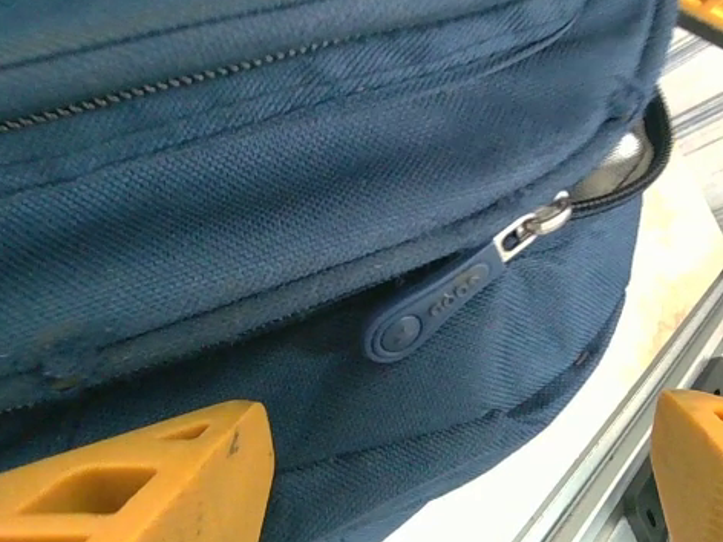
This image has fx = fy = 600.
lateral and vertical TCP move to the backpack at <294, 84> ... Left 2 cm, then up 5 cm
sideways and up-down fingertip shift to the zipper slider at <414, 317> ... Left 1 cm, then up 1 cm
